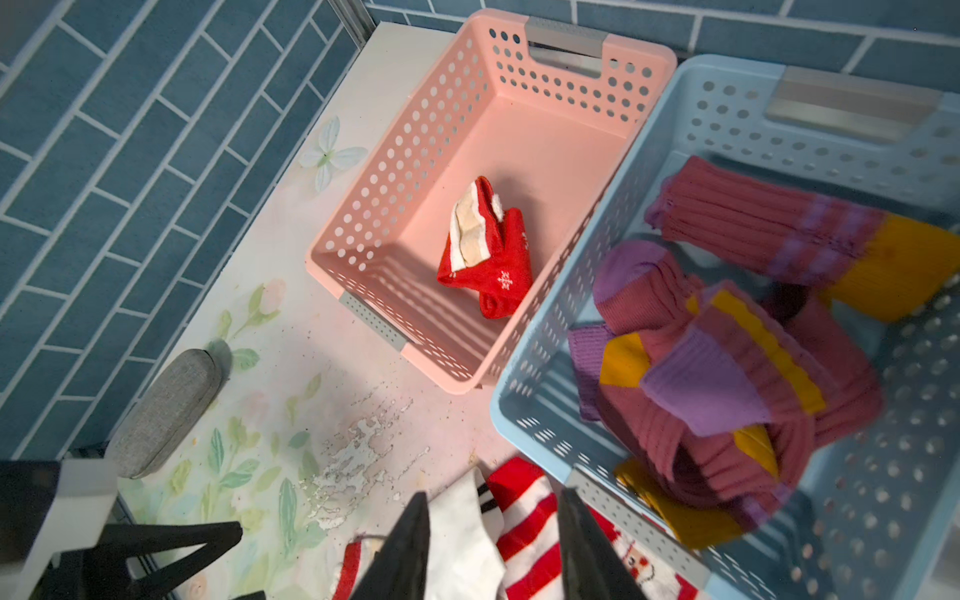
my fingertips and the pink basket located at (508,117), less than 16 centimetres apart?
no
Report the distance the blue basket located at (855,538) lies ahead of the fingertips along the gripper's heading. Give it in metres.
0.053 metres forward.
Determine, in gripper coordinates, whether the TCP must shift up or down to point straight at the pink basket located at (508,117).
Up.
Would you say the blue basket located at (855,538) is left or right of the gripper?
Right!
